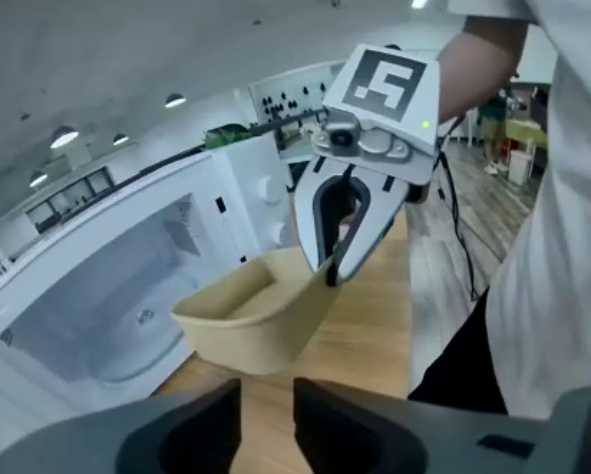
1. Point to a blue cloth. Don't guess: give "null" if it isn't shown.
null
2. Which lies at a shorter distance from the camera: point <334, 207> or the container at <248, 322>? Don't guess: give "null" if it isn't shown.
The container at <248, 322>
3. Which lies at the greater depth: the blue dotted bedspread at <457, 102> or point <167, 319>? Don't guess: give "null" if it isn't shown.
null
